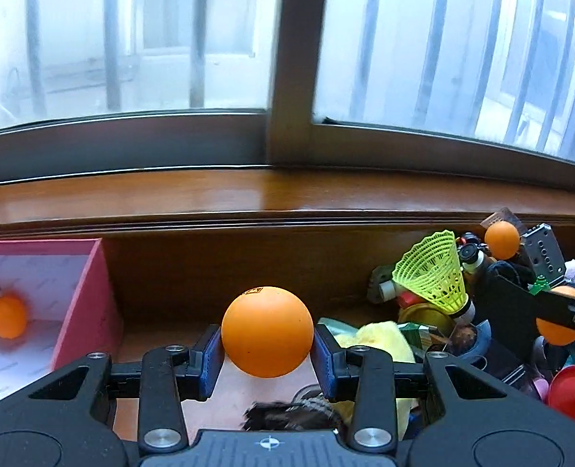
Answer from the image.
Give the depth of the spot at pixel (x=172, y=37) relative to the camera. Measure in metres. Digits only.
0.396

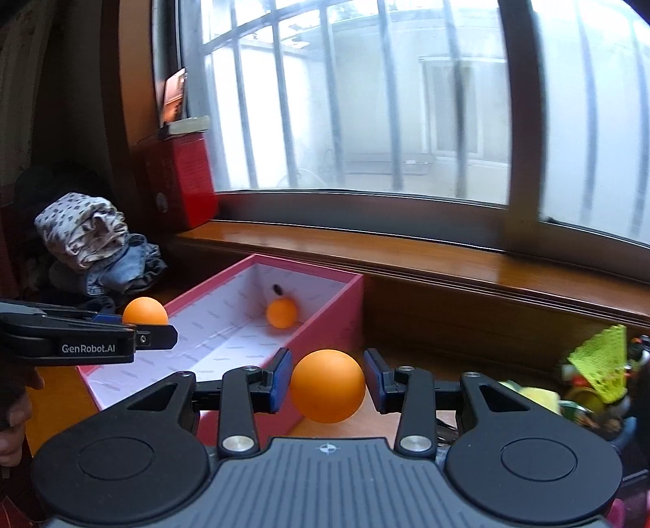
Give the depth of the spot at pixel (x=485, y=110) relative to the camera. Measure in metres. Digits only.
0.379

